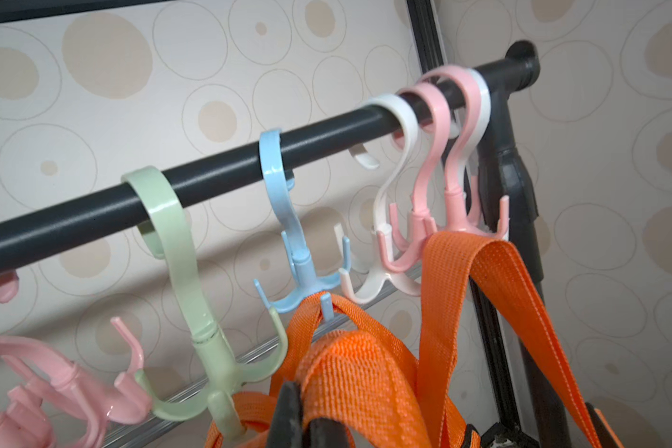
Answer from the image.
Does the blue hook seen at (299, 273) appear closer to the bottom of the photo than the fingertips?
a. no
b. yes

a

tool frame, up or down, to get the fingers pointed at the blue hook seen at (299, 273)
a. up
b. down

b

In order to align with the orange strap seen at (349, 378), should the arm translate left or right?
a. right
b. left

a

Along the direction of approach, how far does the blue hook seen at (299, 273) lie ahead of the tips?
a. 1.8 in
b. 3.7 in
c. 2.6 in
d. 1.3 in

b

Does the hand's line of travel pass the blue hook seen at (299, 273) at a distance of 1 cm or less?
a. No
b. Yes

a

